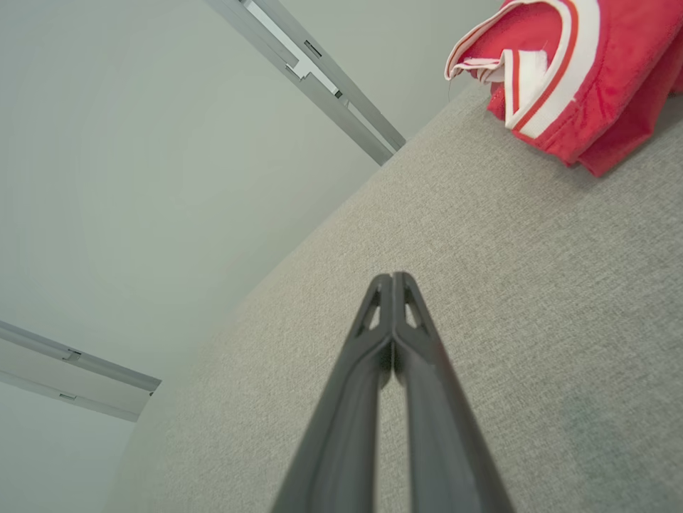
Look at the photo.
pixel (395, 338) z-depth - 79 millimetres
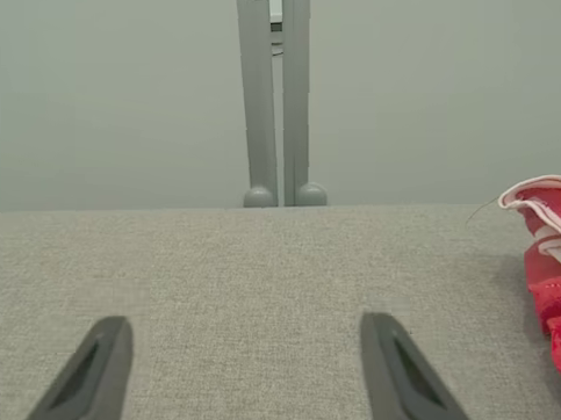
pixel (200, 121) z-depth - 727 millimetres
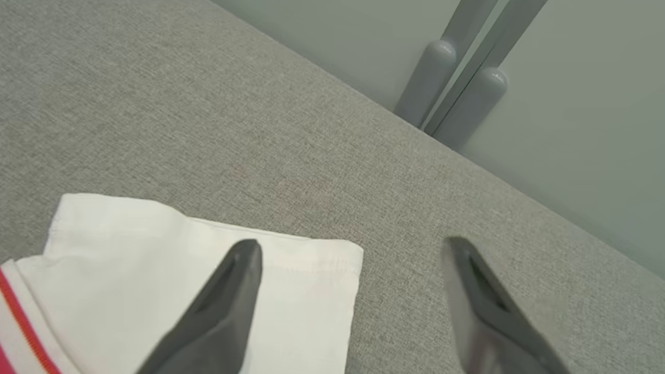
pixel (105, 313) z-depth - 177 millimetres
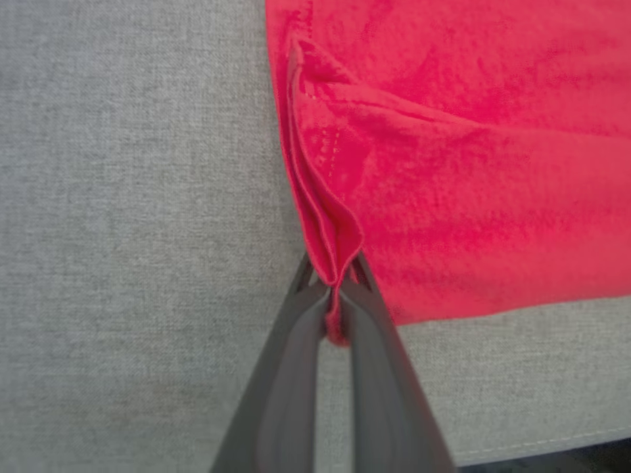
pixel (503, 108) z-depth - 121 millimetres
